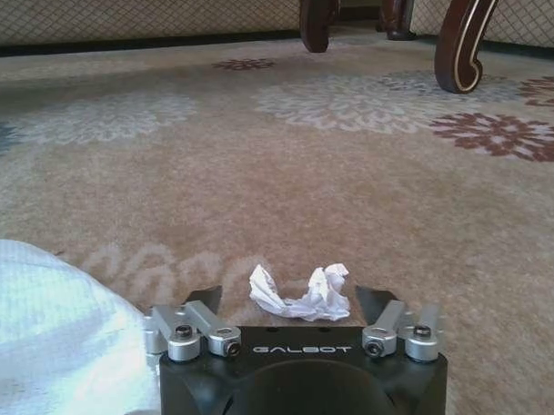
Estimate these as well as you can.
What's the range from the camera to the small crumpled white scrap at (315, 294) (centimeters)? A rough figure will do. Answer in JSON. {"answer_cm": 24}
The surface at (44, 66) is further than the surface at (120, 148) by how much (centimeters)? A rough figure will do. Answer in JSON. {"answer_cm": 67}
how far away is the surface at (258, 150) from the camera in this shot
I need it in centimeters. A rough figure will do. Answer in JSON. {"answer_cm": 50}
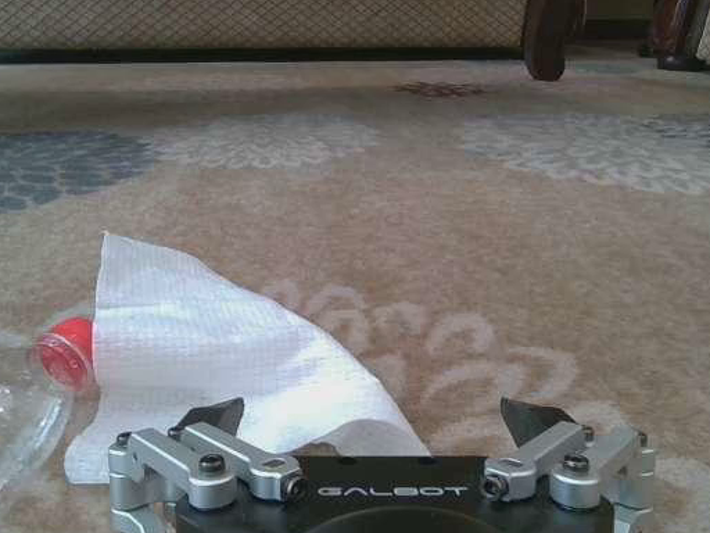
What's the range from the camera to the surface at (89, 10) (centimeters)? A rough figure will do. Answer in JSON. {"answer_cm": 154}
The surface at (567, 226) is further than the surface at (473, 263) by how much (centimeters)? A rough figure will do. Answer in JSON. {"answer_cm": 7}
how far away is the white sheet at (217, 356) from the camera in this shot
I need it in centimeters. A rough figure will do. Answer in JSON. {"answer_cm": 27}
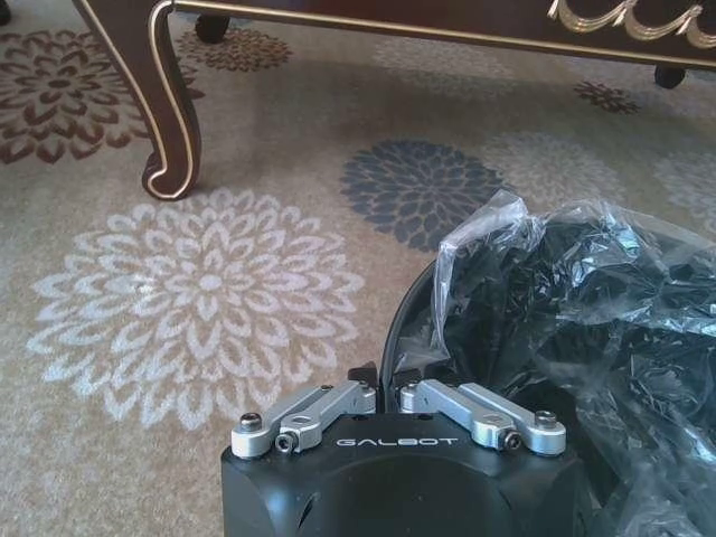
What's the range from the camera to the curved table leg at (169, 101) (centimeters)? A rough figure will do. Answer in JSON. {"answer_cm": 63}
The surface at (497, 144) is further than the surface at (254, 302) by how much (centimeters)? A rough figure will do. Answer in JSON. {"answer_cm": 43}
how far away is the surface at (492, 82) from the camera in this shot
I need it in centimeters. A rough figure will do. Answer in JSON. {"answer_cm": 133}
